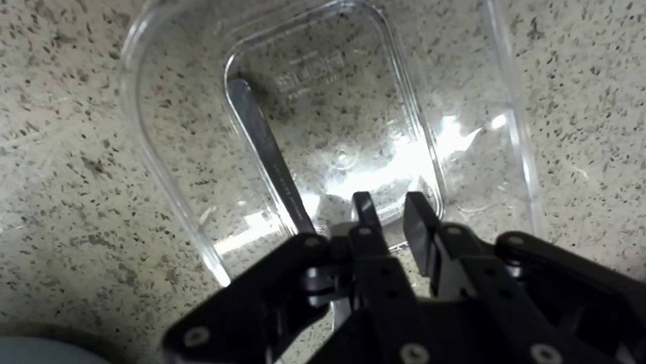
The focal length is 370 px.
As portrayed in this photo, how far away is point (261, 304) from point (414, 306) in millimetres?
37

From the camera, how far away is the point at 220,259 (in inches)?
9.23

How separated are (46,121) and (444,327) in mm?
215

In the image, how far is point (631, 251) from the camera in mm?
265

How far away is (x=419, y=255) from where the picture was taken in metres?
0.152

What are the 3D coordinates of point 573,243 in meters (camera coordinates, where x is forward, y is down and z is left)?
(0.257, 0.042, -0.172)

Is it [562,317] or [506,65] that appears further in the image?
[506,65]

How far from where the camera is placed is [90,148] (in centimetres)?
20.1

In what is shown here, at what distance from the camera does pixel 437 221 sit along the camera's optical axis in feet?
0.462

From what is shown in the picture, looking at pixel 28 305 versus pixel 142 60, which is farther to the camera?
pixel 28 305

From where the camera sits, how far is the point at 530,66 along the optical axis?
0.208 meters

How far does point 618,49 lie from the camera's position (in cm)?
20.9

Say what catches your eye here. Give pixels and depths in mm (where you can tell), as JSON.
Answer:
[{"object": "flat metal utensil handle", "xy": [272, 156], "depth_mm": 212}, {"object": "clear plastic container", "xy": [164, 177]}]

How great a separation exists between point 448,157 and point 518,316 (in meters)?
0.154

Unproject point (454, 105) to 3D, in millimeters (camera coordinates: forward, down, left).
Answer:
(213, -44, -74)

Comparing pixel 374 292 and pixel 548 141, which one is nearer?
pixel 374 292

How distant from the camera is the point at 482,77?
20.9 cm

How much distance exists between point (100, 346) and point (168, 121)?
6.53 inches
